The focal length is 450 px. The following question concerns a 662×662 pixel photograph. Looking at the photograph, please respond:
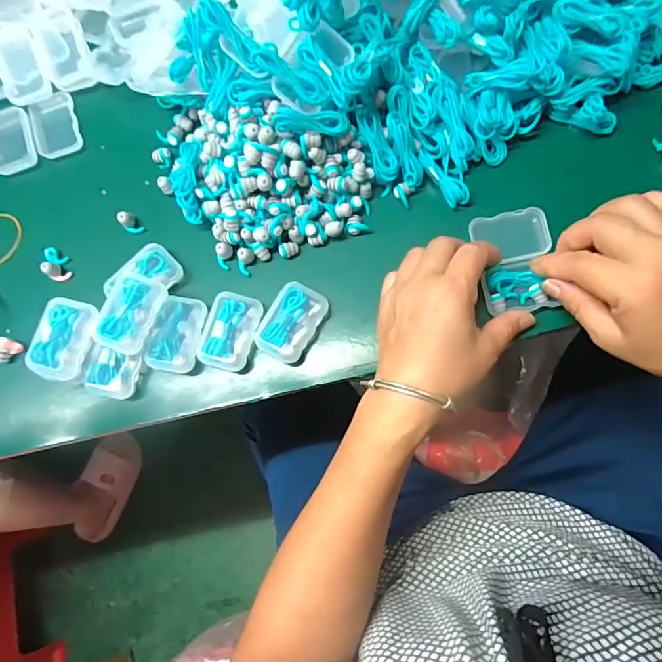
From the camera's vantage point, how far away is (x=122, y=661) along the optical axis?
0.987m

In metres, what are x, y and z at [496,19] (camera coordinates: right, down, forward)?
(0.117, -0.216, 0.322)

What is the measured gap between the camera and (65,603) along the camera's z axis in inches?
40.71

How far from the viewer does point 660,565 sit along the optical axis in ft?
1.125

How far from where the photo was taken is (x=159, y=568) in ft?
3.292

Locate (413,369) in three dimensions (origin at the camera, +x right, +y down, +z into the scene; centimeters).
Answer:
(5.1, 2.4, 26.8)

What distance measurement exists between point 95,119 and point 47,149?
4.6cm

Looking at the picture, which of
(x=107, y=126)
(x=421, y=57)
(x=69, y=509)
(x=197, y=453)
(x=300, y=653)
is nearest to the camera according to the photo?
(x=300, y=653)

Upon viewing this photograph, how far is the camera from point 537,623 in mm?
224

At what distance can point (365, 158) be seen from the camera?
34.2 cm

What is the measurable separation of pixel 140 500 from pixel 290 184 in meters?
0.990

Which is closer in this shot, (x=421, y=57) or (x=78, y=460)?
(x=421, y=57)

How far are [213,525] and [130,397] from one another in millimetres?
825

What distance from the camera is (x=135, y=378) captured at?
0.338 m

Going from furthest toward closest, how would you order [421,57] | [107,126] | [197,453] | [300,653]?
[197,453] > [107,126] > [421,57] > [300,653]

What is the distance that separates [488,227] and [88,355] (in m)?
0.303

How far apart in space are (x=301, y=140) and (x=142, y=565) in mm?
1045

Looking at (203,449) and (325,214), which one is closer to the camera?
(325,214)

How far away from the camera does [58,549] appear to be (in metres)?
1.042

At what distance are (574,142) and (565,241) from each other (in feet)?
0.392

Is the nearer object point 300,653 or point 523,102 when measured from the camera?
point 300,653

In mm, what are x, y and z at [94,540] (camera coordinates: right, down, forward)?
(-530, 477, 1022)

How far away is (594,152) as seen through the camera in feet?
1.149
